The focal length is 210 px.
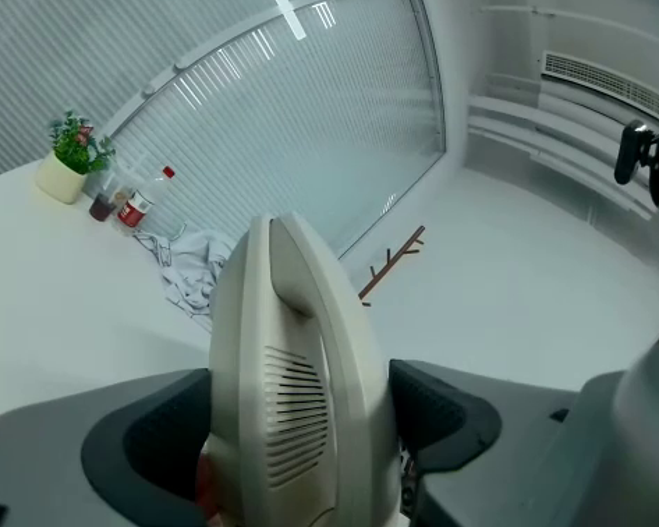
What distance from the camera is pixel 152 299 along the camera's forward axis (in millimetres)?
370

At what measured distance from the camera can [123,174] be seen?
1.097ft

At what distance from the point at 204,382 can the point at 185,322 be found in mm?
456

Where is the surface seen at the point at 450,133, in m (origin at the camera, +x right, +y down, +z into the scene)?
(0.837, -0.870, 1.203)

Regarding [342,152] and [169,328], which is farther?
[342,152]

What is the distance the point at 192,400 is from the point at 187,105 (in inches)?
27.71

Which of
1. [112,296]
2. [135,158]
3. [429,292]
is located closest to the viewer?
[112,296]

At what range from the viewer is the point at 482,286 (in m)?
0.956

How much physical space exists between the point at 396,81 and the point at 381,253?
0.915 meters

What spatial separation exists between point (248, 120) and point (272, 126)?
8.5 centimetres

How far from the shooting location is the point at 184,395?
5.7cm

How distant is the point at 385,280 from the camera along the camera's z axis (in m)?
1.128

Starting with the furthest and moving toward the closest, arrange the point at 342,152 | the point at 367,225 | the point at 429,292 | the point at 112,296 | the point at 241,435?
the point at 367,225
the point at 429,292
the point at 342,152
the point at 112,296
the point at 241,435

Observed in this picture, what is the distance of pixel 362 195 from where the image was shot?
105.4cm

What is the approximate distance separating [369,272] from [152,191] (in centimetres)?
106.9

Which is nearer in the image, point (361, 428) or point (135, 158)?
point (361, 428)

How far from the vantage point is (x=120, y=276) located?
316 millimetres

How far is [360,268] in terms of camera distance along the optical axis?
1267 mm

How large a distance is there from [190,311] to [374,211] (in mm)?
1029

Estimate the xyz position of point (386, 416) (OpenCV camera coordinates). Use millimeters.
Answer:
(23, 57, 69)

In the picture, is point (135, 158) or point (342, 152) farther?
point (342, 152)

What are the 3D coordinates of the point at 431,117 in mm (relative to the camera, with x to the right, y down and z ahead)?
(634, -873, 1074)

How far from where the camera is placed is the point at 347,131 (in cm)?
79.9
